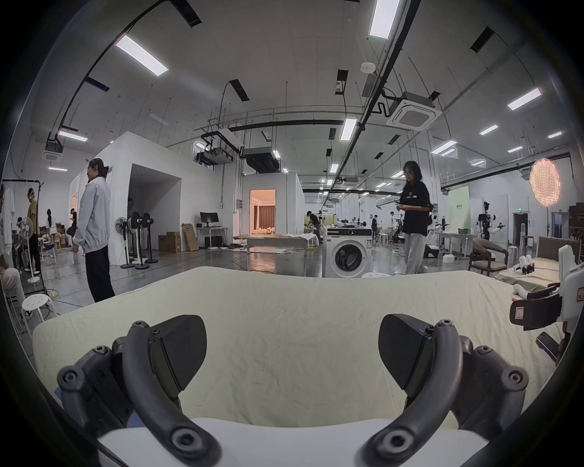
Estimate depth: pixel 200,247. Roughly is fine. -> 551 cm
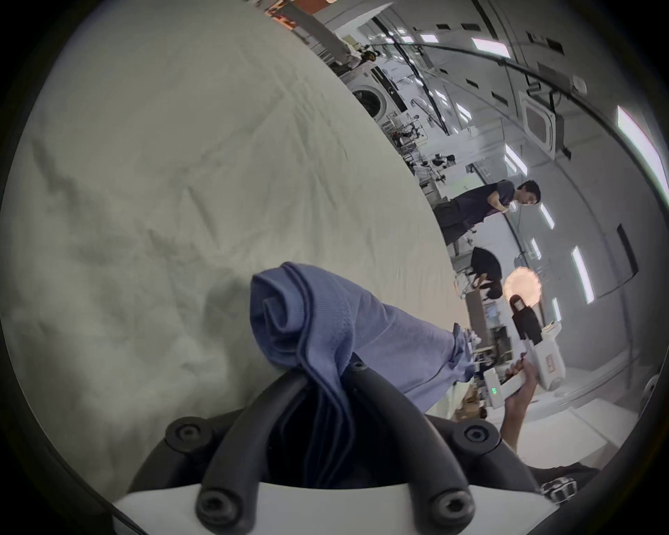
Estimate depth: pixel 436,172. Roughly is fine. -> 440 cm
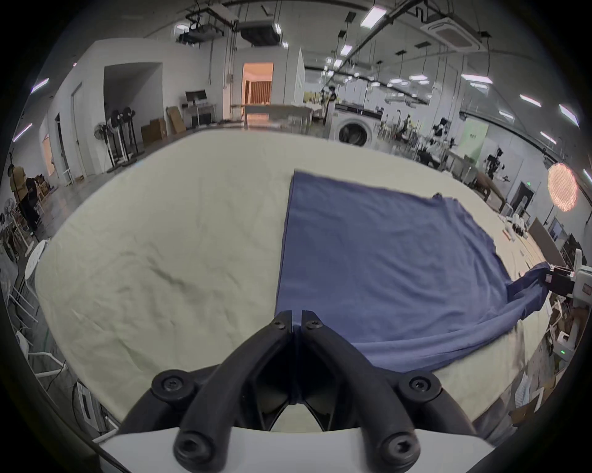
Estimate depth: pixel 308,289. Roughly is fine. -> 20 cm
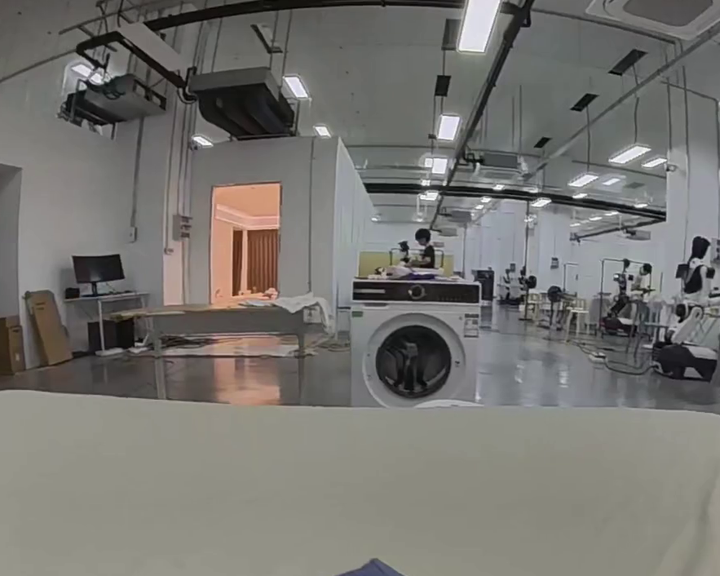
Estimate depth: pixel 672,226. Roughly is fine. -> 620 cm
